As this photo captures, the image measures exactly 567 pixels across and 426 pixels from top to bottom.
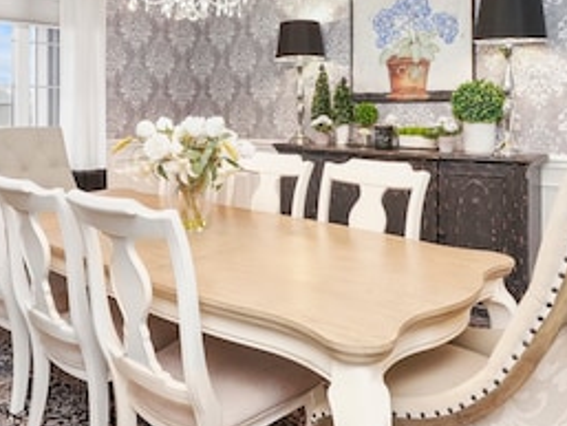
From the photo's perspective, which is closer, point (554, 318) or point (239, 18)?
point (554, 318)

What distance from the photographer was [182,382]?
168 centimetres

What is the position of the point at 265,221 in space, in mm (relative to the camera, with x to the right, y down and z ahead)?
(-88, 19, 2578)

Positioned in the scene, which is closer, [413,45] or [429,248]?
[429,248]

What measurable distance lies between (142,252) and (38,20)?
9.46ft

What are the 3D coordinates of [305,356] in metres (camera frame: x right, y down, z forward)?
(0.04, 0.32, 1.46)

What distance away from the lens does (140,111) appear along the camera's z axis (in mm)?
4766

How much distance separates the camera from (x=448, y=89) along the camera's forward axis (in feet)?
11.8

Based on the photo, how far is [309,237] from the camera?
2284mm

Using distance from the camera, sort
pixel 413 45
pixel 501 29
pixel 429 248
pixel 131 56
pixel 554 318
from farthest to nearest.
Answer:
pixel 131 56 → pixel 413 45 → pixel 501 29 → pixel 429 248 → pixel 554 318

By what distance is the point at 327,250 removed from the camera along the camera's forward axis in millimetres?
2077

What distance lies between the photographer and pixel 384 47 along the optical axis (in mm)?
3857

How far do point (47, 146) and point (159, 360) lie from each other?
2.15m

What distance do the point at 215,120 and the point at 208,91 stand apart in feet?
9.13

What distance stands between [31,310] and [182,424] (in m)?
0.85

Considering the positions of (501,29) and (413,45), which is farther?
(413,45)

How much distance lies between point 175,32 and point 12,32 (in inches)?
54.6

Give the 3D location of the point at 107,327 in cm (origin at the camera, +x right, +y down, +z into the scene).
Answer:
(-54, 33, 179)

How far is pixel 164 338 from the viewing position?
6.97 ft

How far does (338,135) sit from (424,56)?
0.76 metres

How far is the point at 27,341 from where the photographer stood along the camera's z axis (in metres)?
2.46

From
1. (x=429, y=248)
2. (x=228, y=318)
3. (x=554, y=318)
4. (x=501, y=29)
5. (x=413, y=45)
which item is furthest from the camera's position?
(x=413, y=45)

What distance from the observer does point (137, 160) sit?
7.77ft
